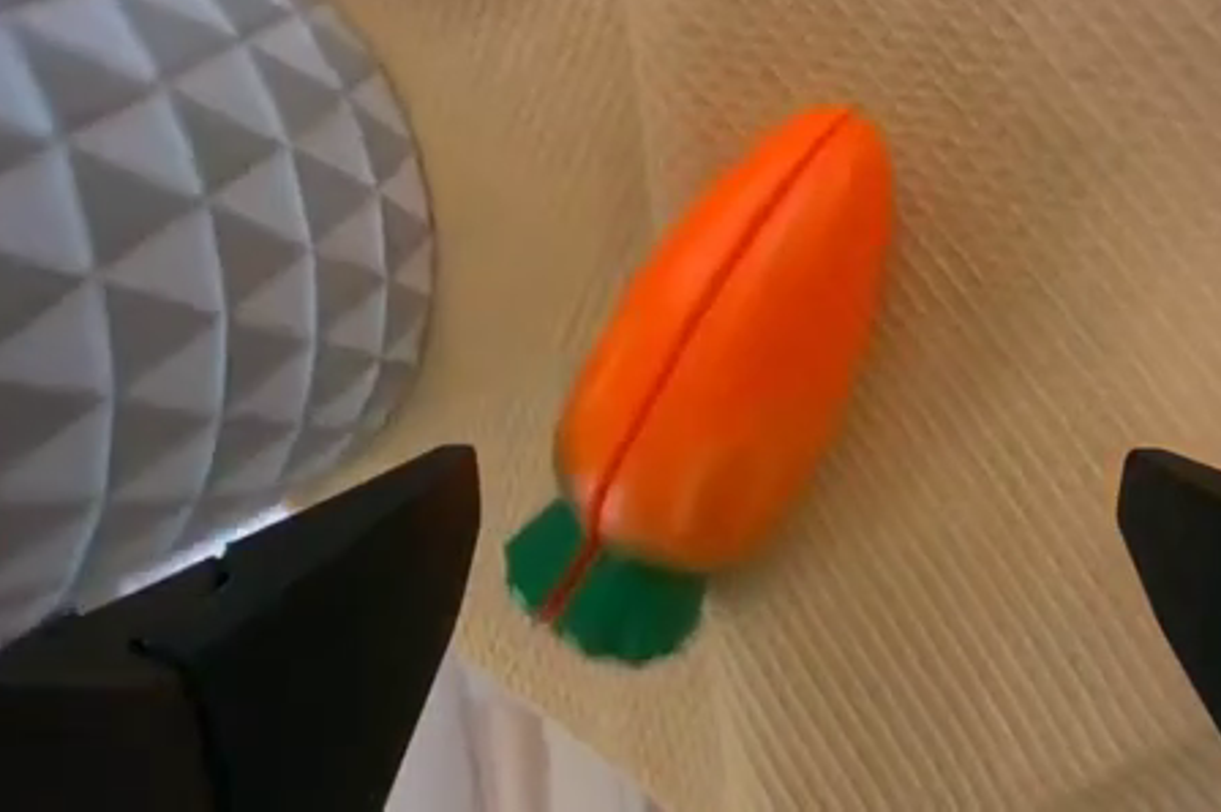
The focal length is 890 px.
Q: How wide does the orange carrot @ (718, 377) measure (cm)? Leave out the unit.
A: 4.0
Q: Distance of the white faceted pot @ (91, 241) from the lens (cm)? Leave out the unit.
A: 11.2
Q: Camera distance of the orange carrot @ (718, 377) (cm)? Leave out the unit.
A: 13.3
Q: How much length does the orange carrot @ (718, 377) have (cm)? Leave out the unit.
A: 10.3
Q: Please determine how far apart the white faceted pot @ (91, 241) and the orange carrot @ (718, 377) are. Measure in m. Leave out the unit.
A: 0.085
